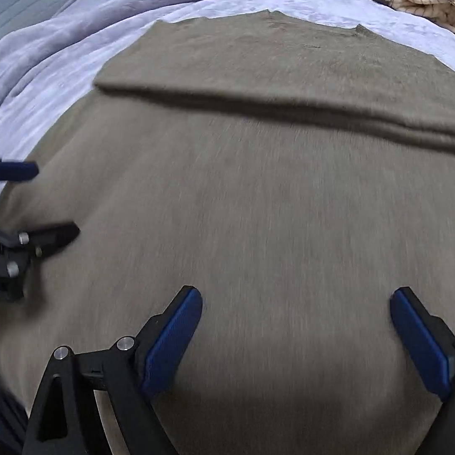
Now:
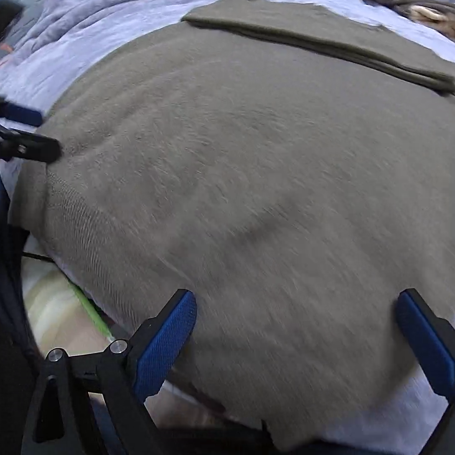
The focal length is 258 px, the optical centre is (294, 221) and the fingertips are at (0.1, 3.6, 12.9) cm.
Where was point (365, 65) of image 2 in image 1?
[348, 130]
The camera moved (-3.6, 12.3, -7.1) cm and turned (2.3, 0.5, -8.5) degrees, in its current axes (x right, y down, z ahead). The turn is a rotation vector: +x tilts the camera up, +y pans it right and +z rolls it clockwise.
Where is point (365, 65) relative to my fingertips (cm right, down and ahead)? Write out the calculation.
Same point in image 1: (348, 130)
Lens distortion: too large to triangulate
Depth by eye ≈ 24.1 cm
Right of the camera ≈ 7.9 cm
Down from the camera ≈ -17.5 cm
From the fingertips = (right, down, depth) - fingertips = (7.9, -17.5, 24.1) - (0.1, 3.6, 12.9) = (7.8, -21.1, 11.2) cm
If I closed now, would that point be between the fingertips? no
